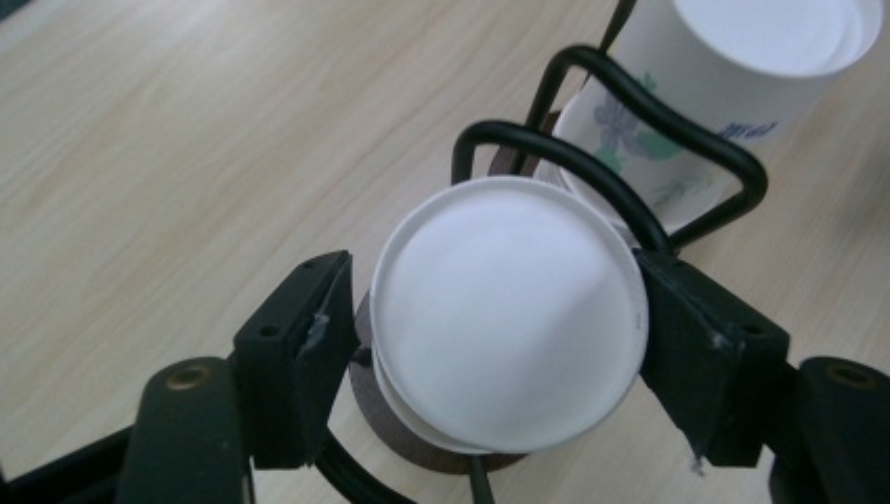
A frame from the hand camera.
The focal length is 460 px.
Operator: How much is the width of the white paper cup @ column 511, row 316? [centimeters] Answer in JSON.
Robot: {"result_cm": 5.0}
